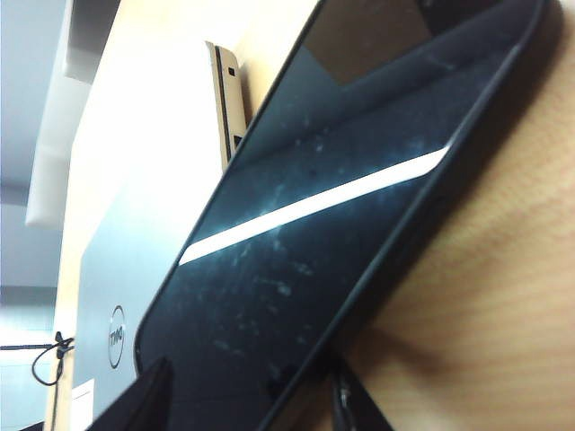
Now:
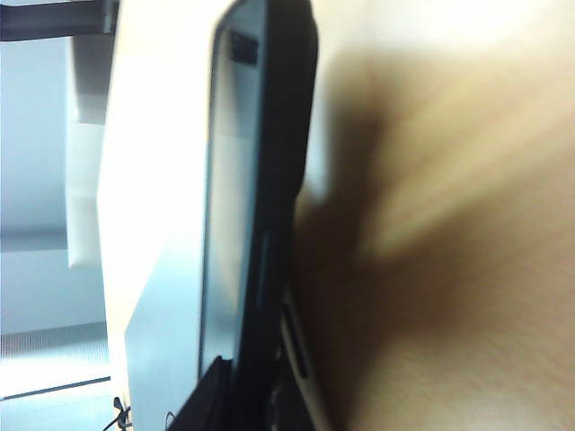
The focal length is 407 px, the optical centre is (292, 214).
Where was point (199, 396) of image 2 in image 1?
on the gripper
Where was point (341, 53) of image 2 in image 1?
out of view
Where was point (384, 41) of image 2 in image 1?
out of view
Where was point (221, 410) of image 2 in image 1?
on the gripper
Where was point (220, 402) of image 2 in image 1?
on the gripper
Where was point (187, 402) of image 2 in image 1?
on the gripper
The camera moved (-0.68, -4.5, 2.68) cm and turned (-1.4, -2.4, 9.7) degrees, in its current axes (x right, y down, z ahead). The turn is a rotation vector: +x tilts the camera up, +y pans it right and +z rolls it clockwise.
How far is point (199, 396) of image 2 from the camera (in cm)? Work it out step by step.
Same point in image 1: it moves with the camera, so can't triangulate
Depth ≈ 8.2 cm
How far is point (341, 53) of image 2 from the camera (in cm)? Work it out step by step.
Same point in image 1: out of view, so can't triangulate
Depth ≈ 12.2 cm
